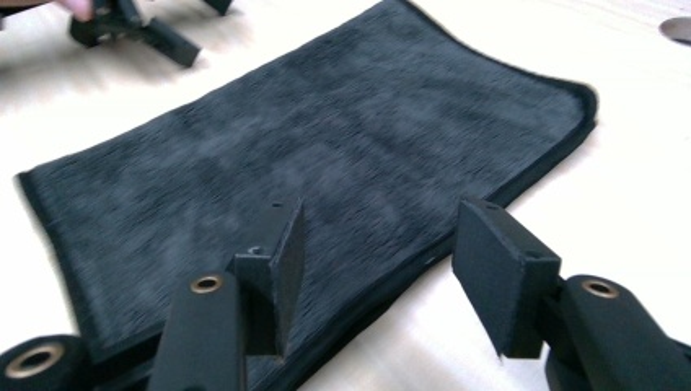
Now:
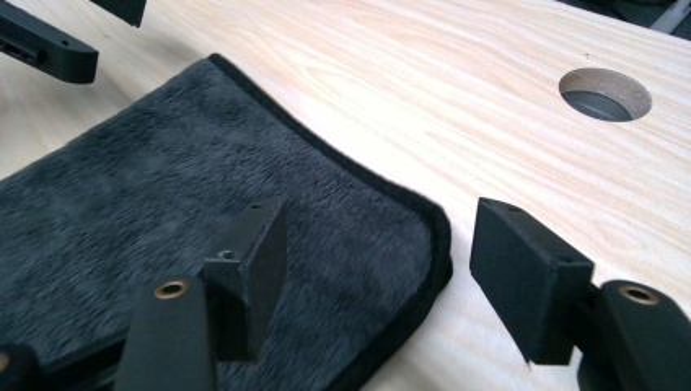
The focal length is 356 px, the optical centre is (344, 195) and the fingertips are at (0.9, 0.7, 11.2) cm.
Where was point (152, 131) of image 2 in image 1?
[357, 42]
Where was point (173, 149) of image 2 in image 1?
[372, 54]
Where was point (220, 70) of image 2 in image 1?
[405, 5]
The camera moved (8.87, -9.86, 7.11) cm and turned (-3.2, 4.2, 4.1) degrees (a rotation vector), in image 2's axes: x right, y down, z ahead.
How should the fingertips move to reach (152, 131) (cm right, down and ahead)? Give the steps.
Same point in image 1: (357, 42)
Lens distortion: small
Without the rotation = (357, 42) rotated by (3.2, -4.2, -4.1) degrees = (319, 18)
Shift in x = 319 - 152 = 167 px
Pixels from centre = 319 - 344 = -25 px
Depth = (focal length * move right - pixels from centre * move ahead) / shift = (356 * 8.87 - (-25) * 7.11) / 167 = (3157.72 - (-177.75)) / 167 = 3335.47 / 167 = 20.0 cm
Right of the camera = (x - centre x) * depth / focal length = (152 - 344) * 20.0 / 356 = -10.8 cm
Down from the camera = (y - centre y) * depth / focal length = (131 - 195) * 20.0 / 356 = -3.6 cm
Offset = (right, down, depth) - fingertips = (-10.8, -3.6, 20.0) - (0.9, 0.7, 11.2) = (-11.7, -4.3, 8.8) cm
Would closing now pinch that exact spot? no
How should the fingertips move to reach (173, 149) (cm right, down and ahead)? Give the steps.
Same point in image 1: (372, 54)
Lens distortion: small
Without the rotation = (372, 54) rotated by (3.2, -4.2, -4.1) degrees = (335, 30)
Shift in x = 335 - 173 = 162 px
Pixels from centre = 335 - 344 = -9 px
Depth = (focal length * move right - pixels from centre * move ahead) / shift = (356 * 8.87 - (-9) * 7.11) / 162 = (3157.72 - (-63.99)) / 162 = 3221.71 / 162 = 19.9 cm
Right of the camera = (x - centre x) * depth / focal length = (173 - 344) * 19.9 / 356 = -9.6 cm
Down from the camera = (y - centre y) * depth / focal length = (149 - 195) * 19.9 / 356 = -2.6 cm
Offset = (right, down, depth) - fingertips = (-9.6, -2.6, 19.9) - (0.9, 0.7, 11.2) = (-10.5, -3.3, 8.7) cm
Would closing now pinch that exact spot? no
